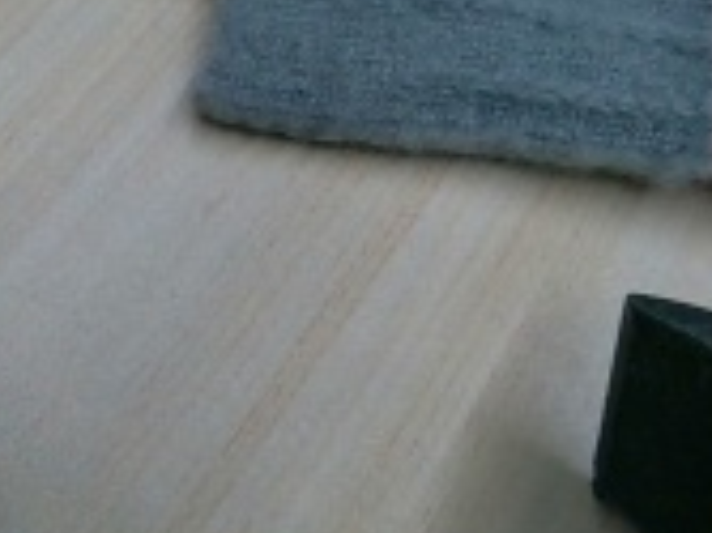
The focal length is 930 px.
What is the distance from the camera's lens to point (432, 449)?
4.26 inches

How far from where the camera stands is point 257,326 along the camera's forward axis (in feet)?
0.367

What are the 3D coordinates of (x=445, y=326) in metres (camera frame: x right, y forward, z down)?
(0.010, 0.116, 0.007)

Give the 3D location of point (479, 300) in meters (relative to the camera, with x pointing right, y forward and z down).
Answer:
(0.014, 0.119, 0.004)

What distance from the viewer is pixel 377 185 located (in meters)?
0.125

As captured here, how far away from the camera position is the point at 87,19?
0.131 metres

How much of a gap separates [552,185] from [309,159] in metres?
0.032

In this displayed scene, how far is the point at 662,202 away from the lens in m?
0.131

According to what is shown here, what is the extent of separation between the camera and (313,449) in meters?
0.106

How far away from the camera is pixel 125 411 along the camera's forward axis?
0.103 meters

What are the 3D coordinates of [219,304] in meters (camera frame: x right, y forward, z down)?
(-0.017, 0.112, 0.005)

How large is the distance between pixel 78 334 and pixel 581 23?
77 millimetres

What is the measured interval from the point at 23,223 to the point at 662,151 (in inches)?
3.19

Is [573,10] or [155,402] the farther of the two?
[573,10]

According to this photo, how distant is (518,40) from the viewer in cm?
12.9

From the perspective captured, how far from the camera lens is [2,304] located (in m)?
0.107

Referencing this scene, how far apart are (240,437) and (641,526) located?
4.1 centimetres

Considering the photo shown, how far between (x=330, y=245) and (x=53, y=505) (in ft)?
0.154

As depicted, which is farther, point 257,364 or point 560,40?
point 560,40

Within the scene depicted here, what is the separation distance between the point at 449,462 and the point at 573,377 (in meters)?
0.019
